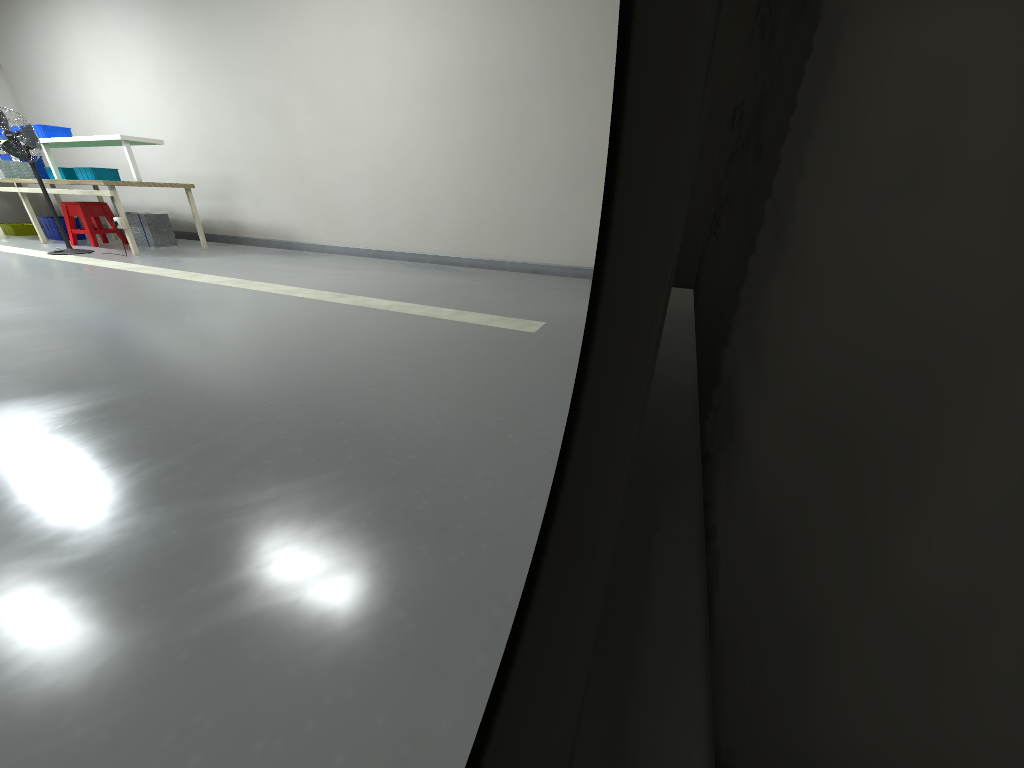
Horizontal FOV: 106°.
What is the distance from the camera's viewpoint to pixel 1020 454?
6.75 inches

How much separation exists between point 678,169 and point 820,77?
848mm

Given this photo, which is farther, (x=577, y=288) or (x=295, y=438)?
(x=577, y=288)

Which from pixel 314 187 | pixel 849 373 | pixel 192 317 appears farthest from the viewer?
pixel 314 187

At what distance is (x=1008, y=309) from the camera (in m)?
0.19

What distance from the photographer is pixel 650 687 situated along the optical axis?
0.54 meters

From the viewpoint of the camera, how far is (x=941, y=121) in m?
0.28

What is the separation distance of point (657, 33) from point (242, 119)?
571.2cm

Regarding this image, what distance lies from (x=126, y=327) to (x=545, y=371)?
202.9cm

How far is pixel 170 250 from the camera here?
422.3 centimetres

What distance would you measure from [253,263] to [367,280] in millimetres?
1432

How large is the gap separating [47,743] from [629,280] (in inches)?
33.22

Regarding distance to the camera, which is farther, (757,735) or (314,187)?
(314,187)

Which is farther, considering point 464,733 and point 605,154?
point 605,154

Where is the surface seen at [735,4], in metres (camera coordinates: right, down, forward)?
(1.375, -2.335, 2.381)

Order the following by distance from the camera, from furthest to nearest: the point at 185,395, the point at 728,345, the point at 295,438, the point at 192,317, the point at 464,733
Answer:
1. the point at 192,317
2. the point at 185,395
3. the point at 295,438
4. the point at 728,345
5. the point at 464,733

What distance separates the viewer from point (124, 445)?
1.01 meters

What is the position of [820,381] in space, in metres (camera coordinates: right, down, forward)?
(0.312, -0.003, 0.392)

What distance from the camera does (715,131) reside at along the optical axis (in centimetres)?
265.3

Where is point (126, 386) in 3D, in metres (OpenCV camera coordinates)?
(-1.306, 0.008, 1.311)

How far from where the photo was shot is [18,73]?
5.20m

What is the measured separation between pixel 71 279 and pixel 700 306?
4.24 m

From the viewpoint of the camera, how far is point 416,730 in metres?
0.49
